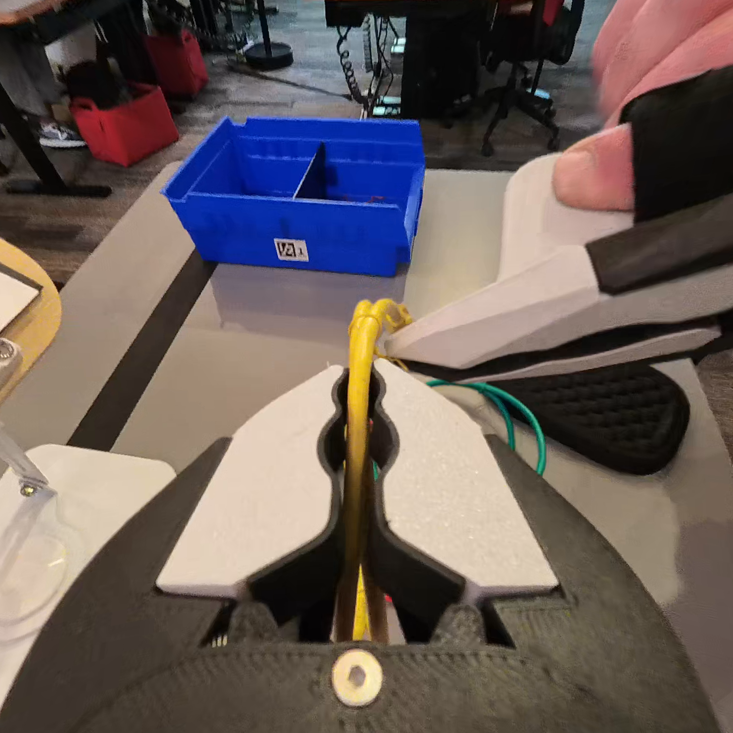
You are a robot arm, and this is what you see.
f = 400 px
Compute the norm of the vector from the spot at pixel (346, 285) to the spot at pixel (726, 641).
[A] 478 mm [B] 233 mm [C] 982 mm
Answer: A
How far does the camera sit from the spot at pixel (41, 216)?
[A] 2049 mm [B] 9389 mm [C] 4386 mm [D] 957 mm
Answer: A
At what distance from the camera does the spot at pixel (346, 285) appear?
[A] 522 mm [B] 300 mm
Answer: A
